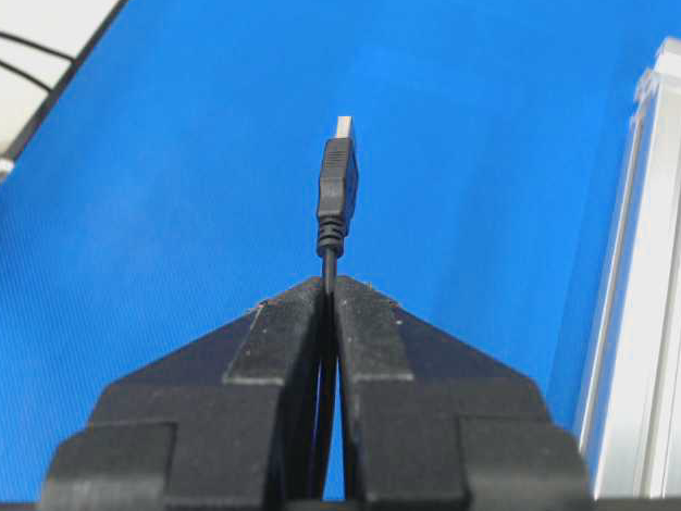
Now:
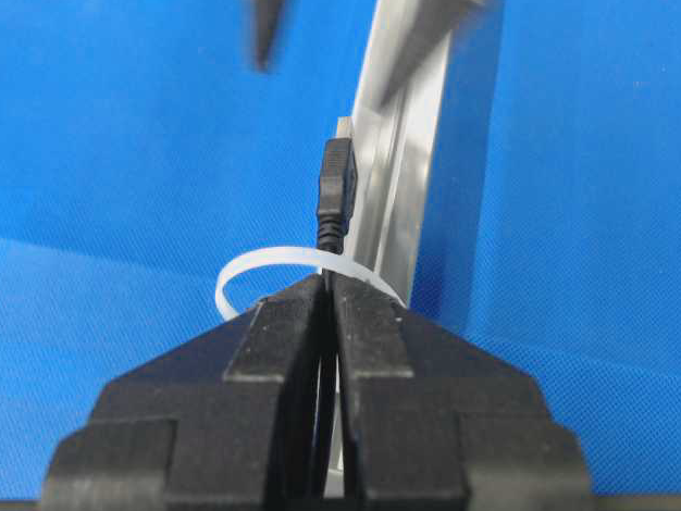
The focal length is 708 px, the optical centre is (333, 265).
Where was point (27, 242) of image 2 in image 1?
out of view
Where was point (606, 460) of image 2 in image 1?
out of view
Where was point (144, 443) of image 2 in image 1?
on the gripper
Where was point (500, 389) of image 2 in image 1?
on the gripper
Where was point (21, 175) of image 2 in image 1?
out of view
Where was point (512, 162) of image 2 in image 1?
out of view
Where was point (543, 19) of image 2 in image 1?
out of view
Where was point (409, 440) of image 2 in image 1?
on the gripper
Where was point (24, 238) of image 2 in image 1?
out of view
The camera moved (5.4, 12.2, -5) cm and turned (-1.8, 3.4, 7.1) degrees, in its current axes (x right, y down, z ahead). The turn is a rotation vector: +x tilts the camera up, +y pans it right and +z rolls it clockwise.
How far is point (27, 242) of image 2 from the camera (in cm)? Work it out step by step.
In image 1: out of view, so can't triangulate
Estimated depth ≈ 24.5 cm
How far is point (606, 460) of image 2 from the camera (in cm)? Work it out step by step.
In image 1: out of view, so can't triangulate
Estimated depth ≈ 22.1 cm
